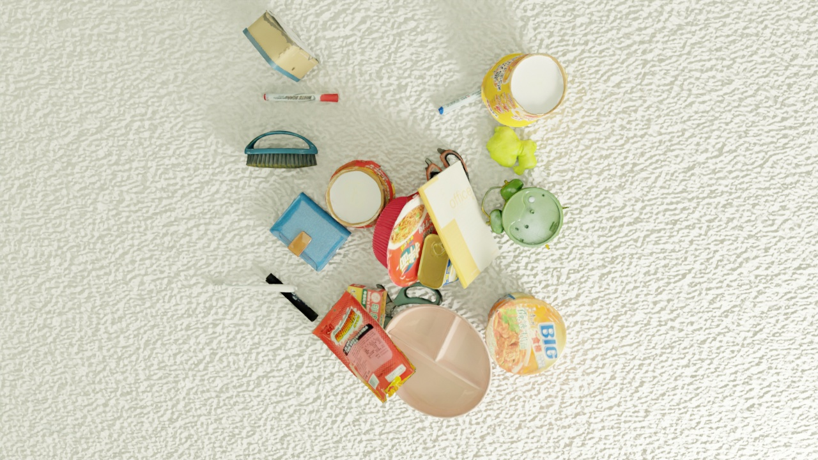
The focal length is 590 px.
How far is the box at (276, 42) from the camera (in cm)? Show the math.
Edges: (253, 22), (305, 75)
Physical size parallel to the image plane ≈ 13.3 cm
Size in pixels = √((305 - 253)² + (75 - 22)²) = 74 px
Distance from the camera = focal length · physical size / size in pixels = 590 · 13.3 / 74 = 106.0 cm
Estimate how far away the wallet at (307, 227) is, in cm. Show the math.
Edges: (284, 211), (335, 253)
Physical size parallel to the image plane ≈ 13.3 cm
Size in pixels = √((335 - 284)² + (253 - 211)²) = 66 px
Distance from the camera = focal length · physical size / size in pixels = 590 · 13.3 / 66 = 118.9 cm
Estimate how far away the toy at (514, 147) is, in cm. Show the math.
Edges: (489, 138), (536, 164)
Physical size parallel to the image plane ≈ 10.3 cm
Size in pixels = √((536 - 489)² + (164 - 138)²) = 54 px
Distance from the camera = focal length · physical size / size in pixels = 590 · 10.3 / 54 = 112.5 cm
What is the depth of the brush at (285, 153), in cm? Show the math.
Edges: (244, 149), (317, 149)
Physical size parallel to the image plane ≈ 14.1 cm
Size in pixels = 317 - 244 = 73 px
Distance from the camera = focal length · physical size / size in pixels = 590 · 14.1 / 73 = 114.0 cm
